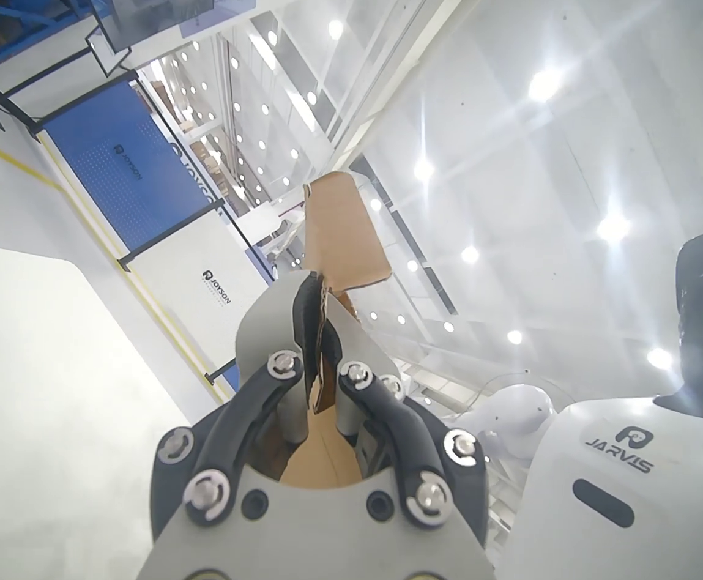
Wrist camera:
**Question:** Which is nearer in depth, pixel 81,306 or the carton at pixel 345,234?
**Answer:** The carton at pixel 345,234.

